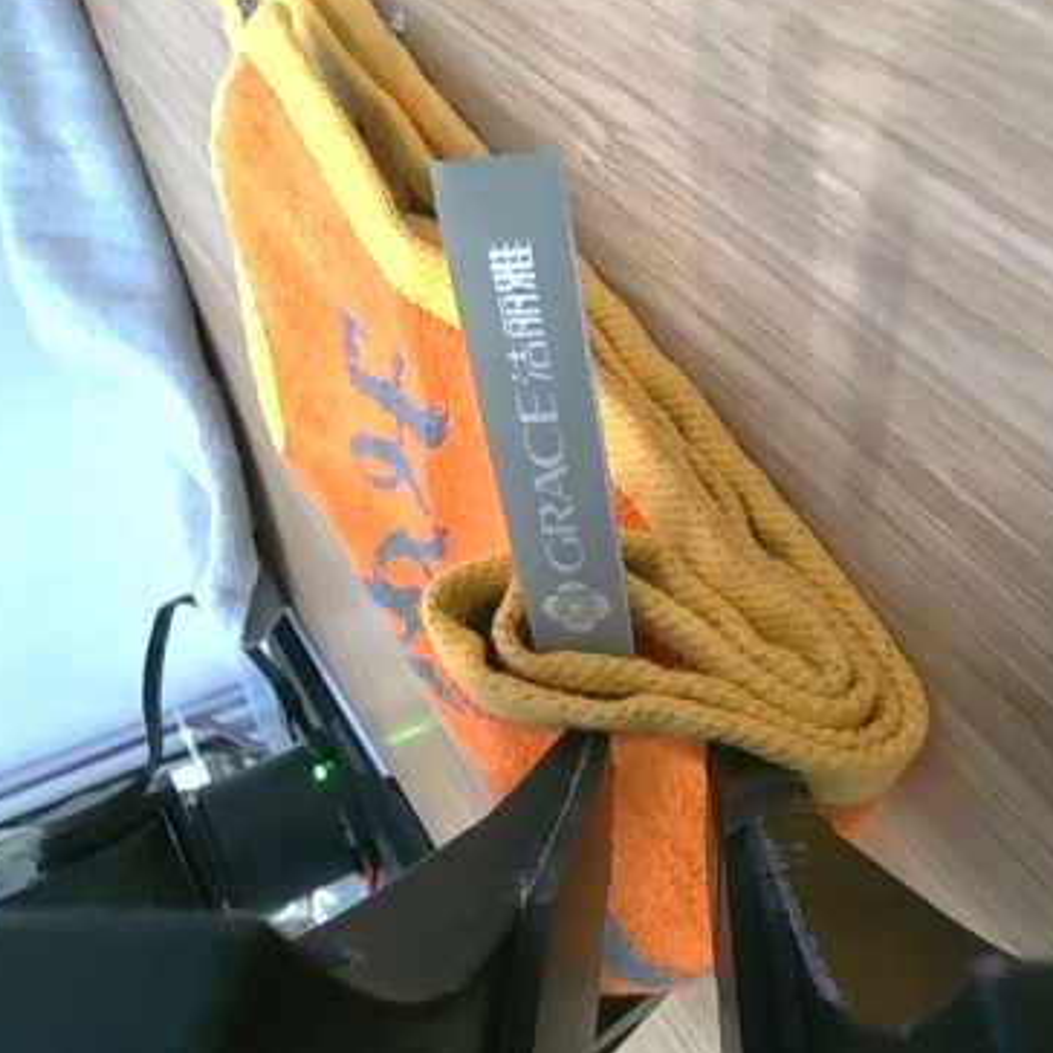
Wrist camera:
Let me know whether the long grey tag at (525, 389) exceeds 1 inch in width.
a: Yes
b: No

b: No

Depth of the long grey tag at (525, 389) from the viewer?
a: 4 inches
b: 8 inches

a: 4 inches

